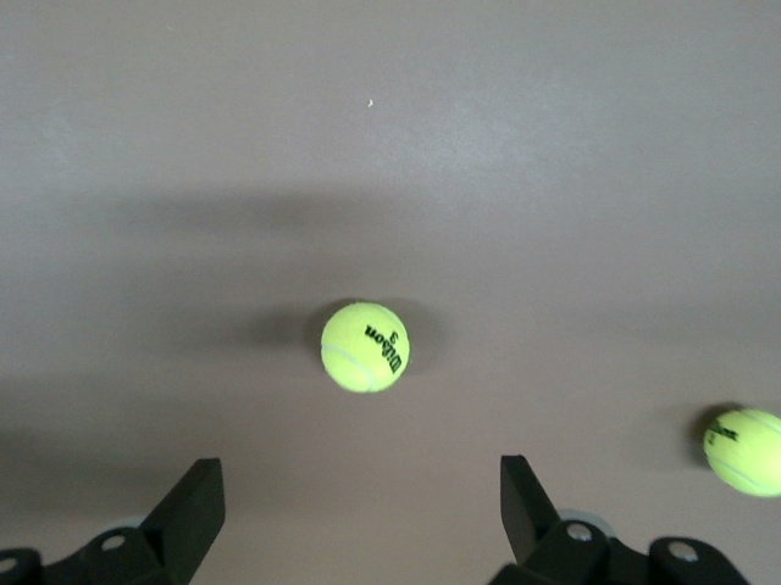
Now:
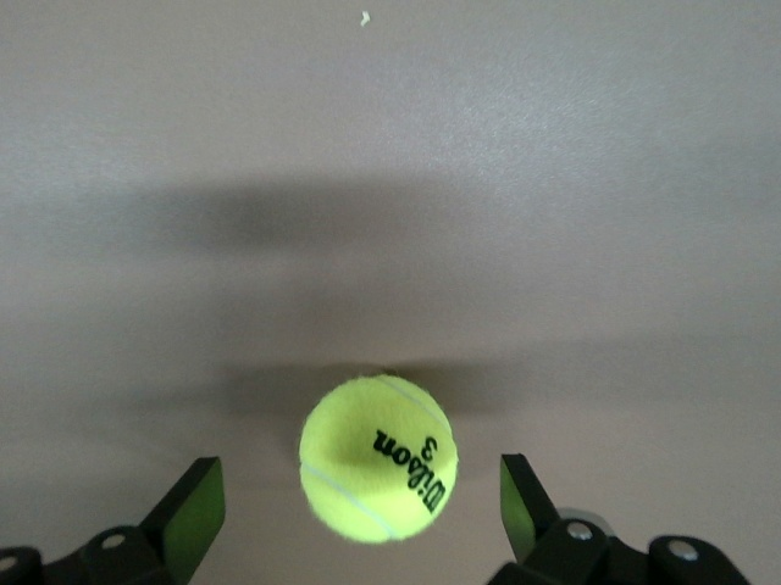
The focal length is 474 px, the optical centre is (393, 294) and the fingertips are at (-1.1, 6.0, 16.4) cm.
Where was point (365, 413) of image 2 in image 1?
[360, 318]
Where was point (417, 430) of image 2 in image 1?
[388, 328]
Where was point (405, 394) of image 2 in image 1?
[383, 311]
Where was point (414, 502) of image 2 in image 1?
[385, 365]
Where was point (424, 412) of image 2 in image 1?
[392, 321]
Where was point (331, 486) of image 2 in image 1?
[340, 353]
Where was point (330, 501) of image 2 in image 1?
[338, 361]
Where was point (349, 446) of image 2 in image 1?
[351, 332]
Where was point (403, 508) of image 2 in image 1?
[378, 367]
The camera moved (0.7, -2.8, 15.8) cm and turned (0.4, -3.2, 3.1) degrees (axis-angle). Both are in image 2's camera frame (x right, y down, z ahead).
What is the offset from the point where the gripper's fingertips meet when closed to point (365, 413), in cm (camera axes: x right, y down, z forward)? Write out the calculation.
Match in image 1: (360, 318)
Lens distortion: small
Without the rotation = (360, 318) rotated by (-0.4, 3.2, -3.1) degrees = (388, 322)
Shift in y = 322 - 413 = -91 px
Pixels from centre = 322 - 294 = 28 px
Depth = (focal length * move down - pixels from centre * move ahead) / shift = (474 * (-2.8) - 28 * 15.8) / (-91) = (-1327.2 - 442.4) / (-91) = -1769.6 / (-91) = 19.4 cm
Right of the camera = (x - centre x) * depth / focal length = (365 - 393) * 19.4 / 474 = -1.1 cm
Down from the camera = (y - centre y) * depth / focal length = (413 - 294) * 19.4 / 474 = 4.9 cm
Offset = (right, down, depth) - fingertips = (-1.1, 4.9, 19.4) - (-1.1, 6.0, 16.4) = (0.0, -1.1, 3.0) cm
Between the fingers? no
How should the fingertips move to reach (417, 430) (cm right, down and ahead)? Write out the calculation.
Match in image 1: (388, 328)
Lens distortion: small
Without the rotation = (388, 328) rotated by (-0.4, 3.2, -3.1) degrees = (416, 331)
Shift in y = 331 - 430 = -99 px
Pixels from centre = 331 - 294 = 37 px
Depth = (focal length * move down - pixels from centre * move ahead) / shift = (474 * (-2.8) - 37 * 15.8) / (-99) = (-1327.2 - 584.6) / (-99) = -1911.8 / (-99) = 19.3 cm
Right of the camera = (x - centre x) * depth / focal length = (417 - 393) * 19.3 / 474 = 1.0 cm
Down from the camera = (y - centre y) * depth / focal length = (430 - 294) * 19.3 / 474 = 5.5 cm
Offset = (right, down, depth) - fingertips = (1.0, 5.5, 19.3) - (-1.1, 6.0, 16.4) = (2.1, -0.5, 2.9) cm
Between the fingers? no
